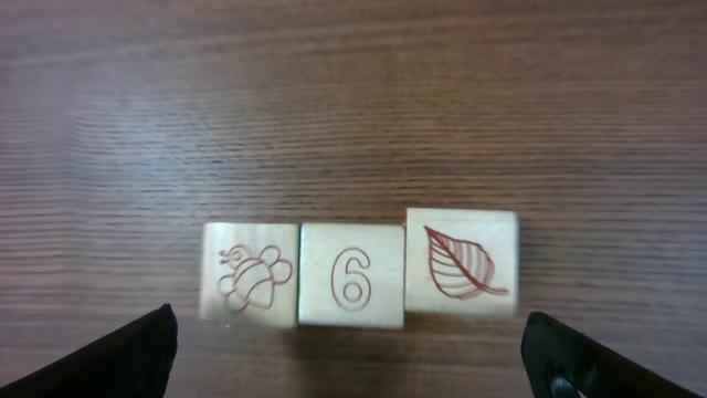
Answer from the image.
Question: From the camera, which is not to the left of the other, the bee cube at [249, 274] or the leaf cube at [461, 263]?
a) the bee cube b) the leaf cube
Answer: b

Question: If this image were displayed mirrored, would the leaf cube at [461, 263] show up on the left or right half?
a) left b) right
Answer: a

